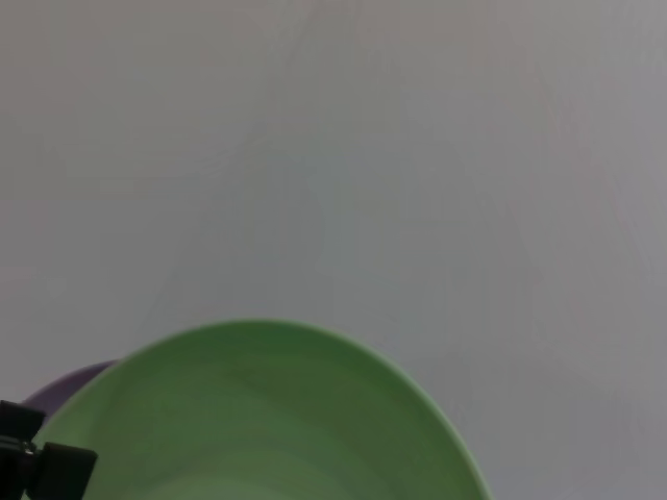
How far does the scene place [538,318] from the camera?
0.559m

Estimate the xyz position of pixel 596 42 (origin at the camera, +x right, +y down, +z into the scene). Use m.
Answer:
(0.247, -0.202, 0.615)

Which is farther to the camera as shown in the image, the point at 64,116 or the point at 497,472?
the point at 64,116

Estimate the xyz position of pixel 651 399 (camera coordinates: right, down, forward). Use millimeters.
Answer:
(256, 122, 525)

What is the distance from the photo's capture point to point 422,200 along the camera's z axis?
1.999ft

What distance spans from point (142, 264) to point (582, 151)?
0.443 m

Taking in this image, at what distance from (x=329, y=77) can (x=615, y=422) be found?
425 mm

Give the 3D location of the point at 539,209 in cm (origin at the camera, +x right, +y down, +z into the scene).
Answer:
(18.4, -3.9, 58.6)

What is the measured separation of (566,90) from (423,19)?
0.535 feet

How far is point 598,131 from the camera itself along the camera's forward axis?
23.43 inches

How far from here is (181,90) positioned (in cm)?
68.9

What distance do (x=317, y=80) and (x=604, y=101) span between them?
0.284m

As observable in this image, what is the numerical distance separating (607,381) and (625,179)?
7.23 inches

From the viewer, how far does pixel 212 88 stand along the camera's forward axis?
0.685 metres

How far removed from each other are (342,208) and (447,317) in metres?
0.149

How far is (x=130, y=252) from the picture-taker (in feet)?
2.131

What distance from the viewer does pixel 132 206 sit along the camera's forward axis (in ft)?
2.178

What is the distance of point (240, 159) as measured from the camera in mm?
660

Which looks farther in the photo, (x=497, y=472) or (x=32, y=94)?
(x=32, y=94)

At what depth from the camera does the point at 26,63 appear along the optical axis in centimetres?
71.8
